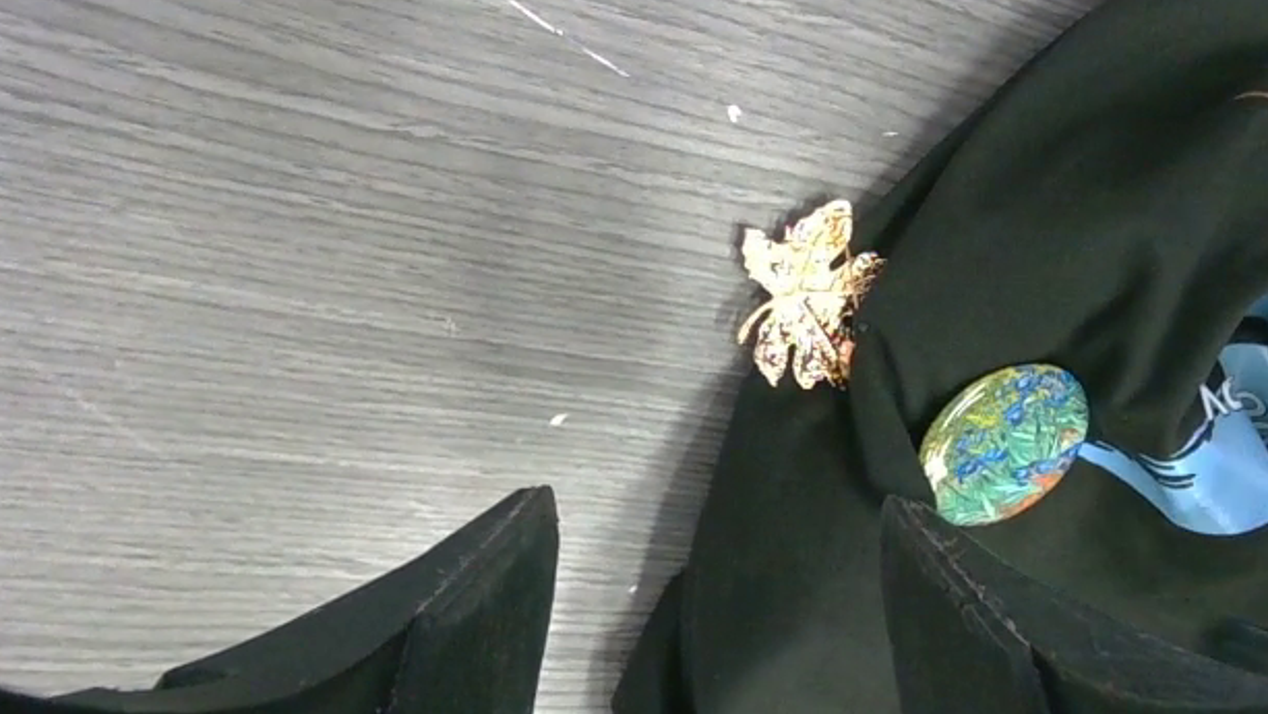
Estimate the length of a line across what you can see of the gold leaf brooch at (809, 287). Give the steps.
Actual size ≈ 3.9 cm
Opposite edges: (805, 388), (813, 210)
Size in pixels = √((813 - 805)² + (388 - 210)²) = 178 px
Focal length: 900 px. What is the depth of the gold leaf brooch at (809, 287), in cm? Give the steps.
Distance = focal length × actual size / size in pixels = 900 × 3.9 / 178 = 19.7 cm
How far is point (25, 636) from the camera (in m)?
0.169
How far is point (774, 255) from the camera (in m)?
0.194
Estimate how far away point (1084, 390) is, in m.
0.194
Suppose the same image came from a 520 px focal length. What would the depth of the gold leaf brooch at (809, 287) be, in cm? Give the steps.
Distance = focal length × actual size / size in pixels = 520 × 3.9 / 178 = 11.4 cm
